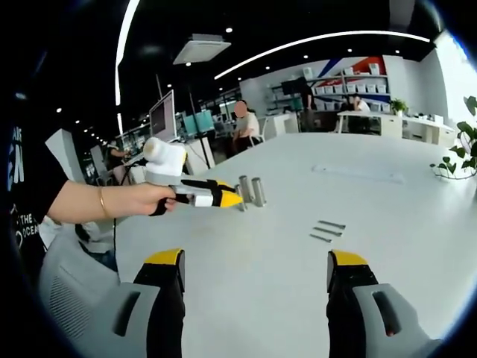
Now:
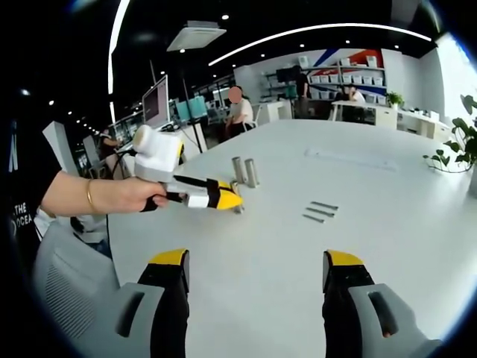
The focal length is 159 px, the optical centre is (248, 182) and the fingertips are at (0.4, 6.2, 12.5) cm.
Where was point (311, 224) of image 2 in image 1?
[318, 243]
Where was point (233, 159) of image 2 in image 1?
[240, 178]
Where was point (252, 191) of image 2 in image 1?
[259, 209]
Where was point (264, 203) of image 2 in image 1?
[271, 221]
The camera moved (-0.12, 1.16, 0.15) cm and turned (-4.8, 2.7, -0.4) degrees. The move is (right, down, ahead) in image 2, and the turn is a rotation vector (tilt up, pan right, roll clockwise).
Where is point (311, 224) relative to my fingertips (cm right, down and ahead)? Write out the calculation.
Same point in image 1: (318, 243)
Lens distortion: too large to triangulate
Depth by eye: about 23.3 cm
Right of the camera: about 10.1 cm
Down from the camera: about 6.7 cm
Offset = (right, down, depth) - fingertips = (10.1, 6.7, 23.3) - (0.4, 6.2, 12.5) = (9.7, 0.5, 10.8) cm
Between the fingers? no
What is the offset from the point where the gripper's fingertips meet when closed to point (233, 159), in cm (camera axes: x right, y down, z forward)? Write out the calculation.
Same point in image 1: (240, 178)
Lens distortion: small
Corrected for the turn = (240, 178) rotated by (4.8, -2.7, 0.4) degrees = (232, 164)
Disparity in y = 164 - 159 = 5 px, too small to triangulate
Depth by eye: about 36.0 cm
Right of the camera = (x - centre x) * depth / focal length = (233 - 248) * 36.0 / 159 = -3.4 cm
Down from the camera = (y - centre y) * depth / focal length = (159 - 182) * 36.0 / 159 = -5.2 cm
Offset = (right, down, depth) - fingertips = (-3.4, -5.2, 36.0) - (0.4, 6.2, 12.5) = (-3.8, -11.4, 23.5) cm
Between the fingers? no
